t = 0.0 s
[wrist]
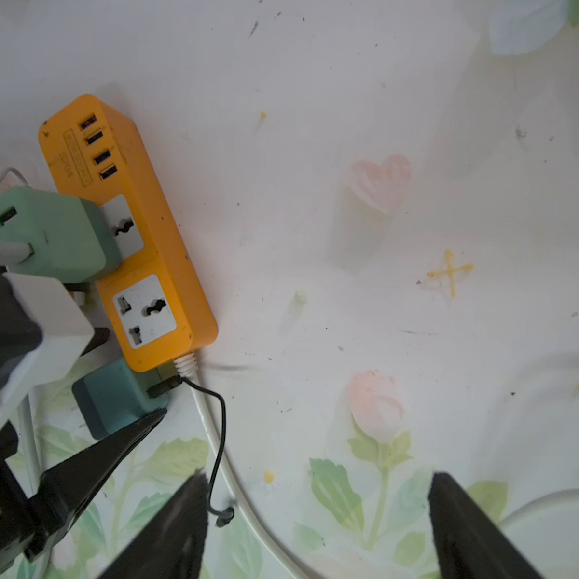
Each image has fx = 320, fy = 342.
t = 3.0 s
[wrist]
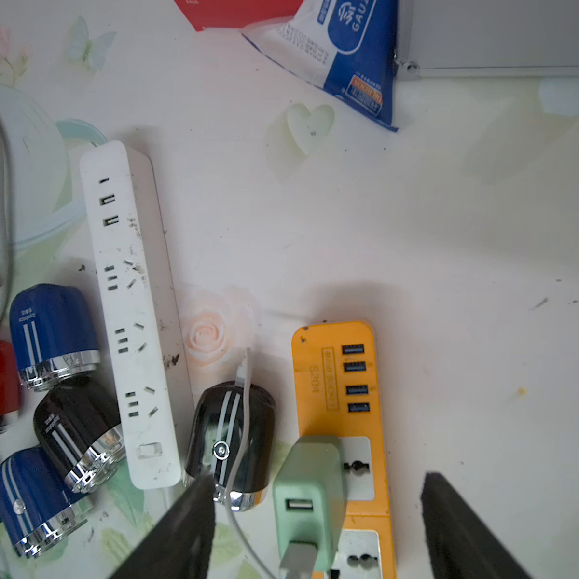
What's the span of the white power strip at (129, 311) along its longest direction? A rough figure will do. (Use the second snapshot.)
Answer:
Estimated 9 inches.
